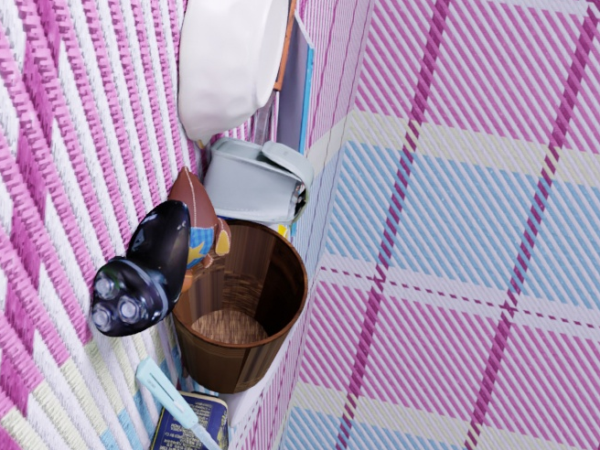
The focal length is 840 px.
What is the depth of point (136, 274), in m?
0.592
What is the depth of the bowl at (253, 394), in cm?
99.4
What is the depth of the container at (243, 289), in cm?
84.3
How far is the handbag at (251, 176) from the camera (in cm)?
83.1
